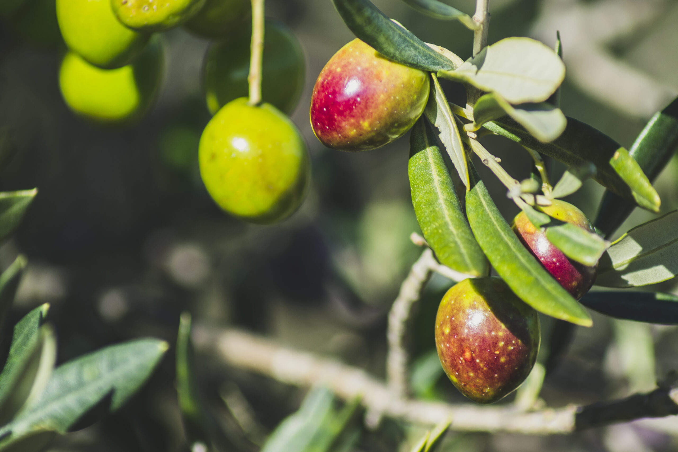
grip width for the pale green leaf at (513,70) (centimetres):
0.9
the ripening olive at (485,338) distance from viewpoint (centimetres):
11.1
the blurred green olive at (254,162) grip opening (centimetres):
2.1
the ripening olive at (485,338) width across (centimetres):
1.7
